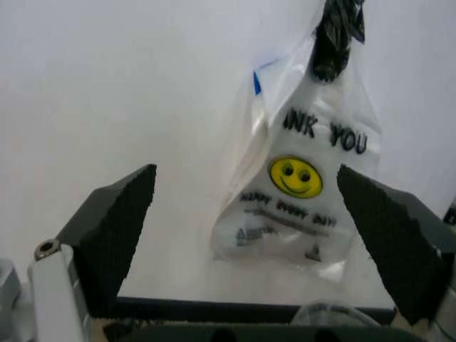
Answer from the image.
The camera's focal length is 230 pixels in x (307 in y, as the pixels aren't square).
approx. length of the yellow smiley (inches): 4.5
